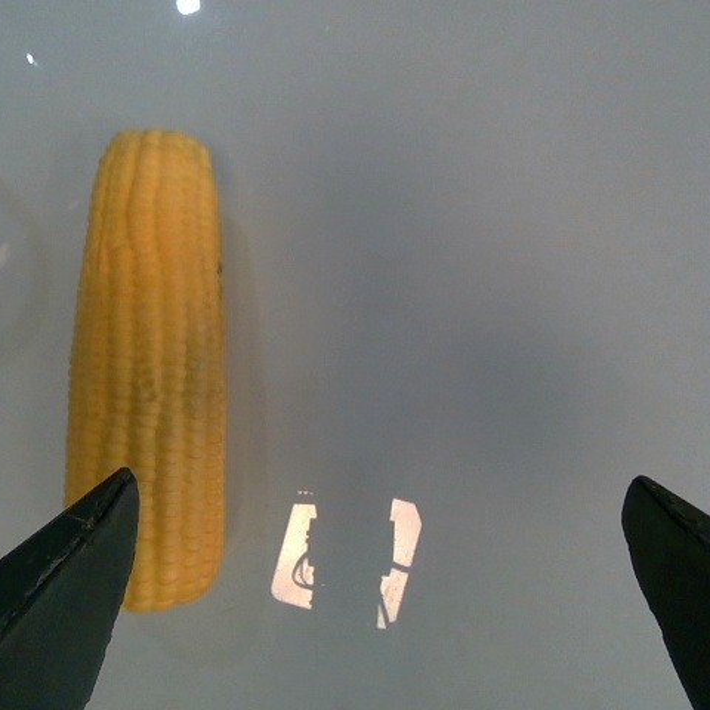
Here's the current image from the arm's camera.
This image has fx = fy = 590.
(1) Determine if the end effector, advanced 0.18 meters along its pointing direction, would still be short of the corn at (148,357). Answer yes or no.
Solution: no
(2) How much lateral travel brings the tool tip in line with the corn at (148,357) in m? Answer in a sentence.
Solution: The lateral shift required before the jaws line up with the corn at (148,357) is 0.063 meters to the left.
